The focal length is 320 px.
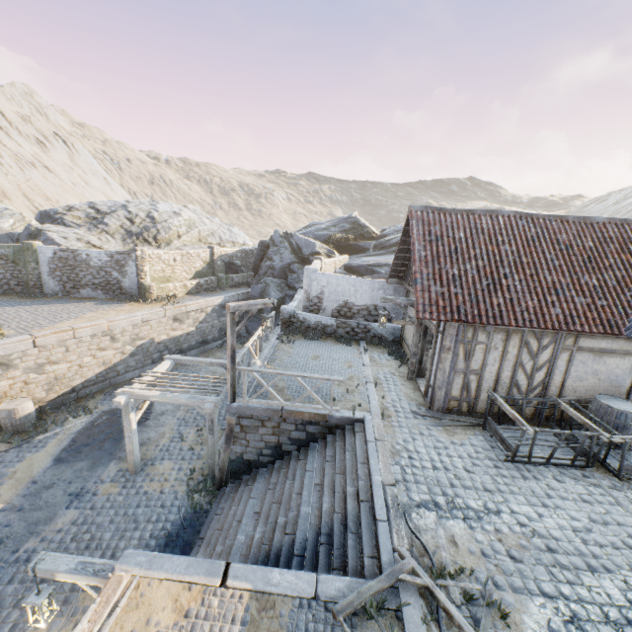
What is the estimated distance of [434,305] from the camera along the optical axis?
8773mm

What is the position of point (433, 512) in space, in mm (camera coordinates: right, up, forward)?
(2265, -3795, 6117)

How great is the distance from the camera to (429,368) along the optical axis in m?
9.93

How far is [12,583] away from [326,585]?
26.3ft

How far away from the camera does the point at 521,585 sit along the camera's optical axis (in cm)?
492

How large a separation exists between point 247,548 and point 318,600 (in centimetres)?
334

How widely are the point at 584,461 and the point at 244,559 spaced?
8.32 meters

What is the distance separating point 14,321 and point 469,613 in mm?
19688

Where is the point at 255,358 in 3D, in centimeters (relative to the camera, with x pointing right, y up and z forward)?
(-230, -163, 1198)

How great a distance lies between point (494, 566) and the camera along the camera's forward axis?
5180 millimetres

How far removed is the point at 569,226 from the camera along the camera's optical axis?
1019 centimetres

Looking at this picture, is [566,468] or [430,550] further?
[566,468]

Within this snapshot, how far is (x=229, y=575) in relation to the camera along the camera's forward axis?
189 inches

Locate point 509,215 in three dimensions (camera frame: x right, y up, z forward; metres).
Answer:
(6.35, 3.30, 10.39)

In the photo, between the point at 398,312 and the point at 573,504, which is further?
the point at 398,312

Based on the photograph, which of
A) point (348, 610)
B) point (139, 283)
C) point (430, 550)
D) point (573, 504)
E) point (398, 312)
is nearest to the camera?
point (348, 610)

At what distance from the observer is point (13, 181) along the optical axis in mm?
42469

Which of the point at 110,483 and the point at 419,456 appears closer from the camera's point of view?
the point at 419,456

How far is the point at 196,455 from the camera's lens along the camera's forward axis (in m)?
11.7

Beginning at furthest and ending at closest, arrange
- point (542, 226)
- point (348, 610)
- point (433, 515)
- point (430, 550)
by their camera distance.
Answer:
point (542, 226), point (433, 515), point (430, 550), point (348, 610)

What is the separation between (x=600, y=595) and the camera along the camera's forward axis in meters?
4.84

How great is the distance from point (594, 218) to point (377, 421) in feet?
31.7

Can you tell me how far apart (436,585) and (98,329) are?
53.4 feet
